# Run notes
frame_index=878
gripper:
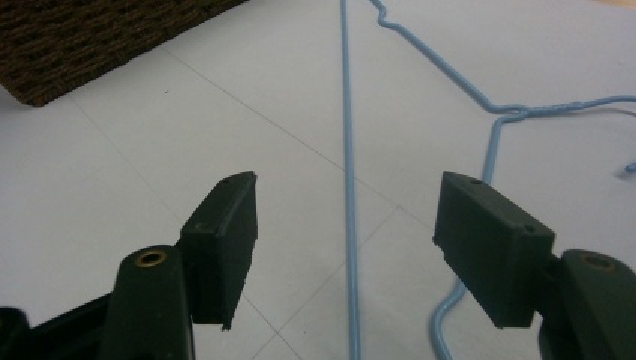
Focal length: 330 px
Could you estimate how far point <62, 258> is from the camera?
~0.185 metres

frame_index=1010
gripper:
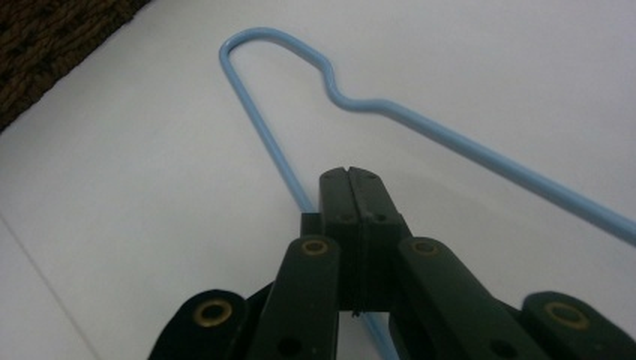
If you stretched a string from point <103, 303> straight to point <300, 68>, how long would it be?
~0.127 metres

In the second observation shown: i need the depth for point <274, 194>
~0.130 metres

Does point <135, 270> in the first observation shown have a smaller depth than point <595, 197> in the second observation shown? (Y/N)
Y

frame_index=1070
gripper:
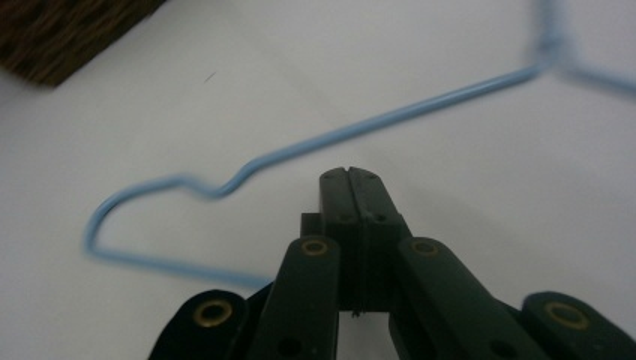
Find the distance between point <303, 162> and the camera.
~0.147 metres

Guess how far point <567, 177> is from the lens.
~0.119 metres

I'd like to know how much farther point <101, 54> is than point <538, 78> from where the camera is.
~0.071 metres

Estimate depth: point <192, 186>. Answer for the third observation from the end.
~0.209 metres

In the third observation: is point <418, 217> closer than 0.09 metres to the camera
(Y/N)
N

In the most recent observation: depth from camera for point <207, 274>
~0.138 metres

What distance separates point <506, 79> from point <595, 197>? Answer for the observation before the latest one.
~0.053 metres

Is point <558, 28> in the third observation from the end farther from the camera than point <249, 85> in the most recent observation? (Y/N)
Y

